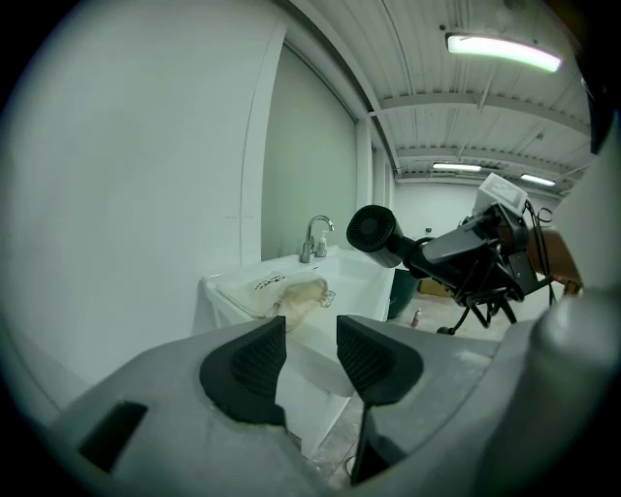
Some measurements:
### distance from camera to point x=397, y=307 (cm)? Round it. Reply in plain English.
Point x=397, y=307 is at a depth of 140cm.

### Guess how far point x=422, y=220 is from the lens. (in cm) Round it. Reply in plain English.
Measured from the camera, point x=422, y=220 is 360cm away.

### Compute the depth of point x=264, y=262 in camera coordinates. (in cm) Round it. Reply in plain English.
In camera coordinates, point x=264, y=262 has a depth of 63cm.

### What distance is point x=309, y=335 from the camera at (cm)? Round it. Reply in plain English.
The z-distance from the camera to point x=309, y=335 is 28cm.

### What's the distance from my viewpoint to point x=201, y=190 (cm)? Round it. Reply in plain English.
Relative to the camera, point x=201, y=190 sits at a depth of 39cm.

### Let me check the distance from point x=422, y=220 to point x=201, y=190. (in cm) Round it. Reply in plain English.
distance from point x=422, y=220 to point x=201, y=190 is roughly 482cm

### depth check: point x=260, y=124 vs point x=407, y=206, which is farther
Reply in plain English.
Checking point x=260, y=124 against point x=407, y=206, the farther from the camera turns out to be point x=407, y=206.

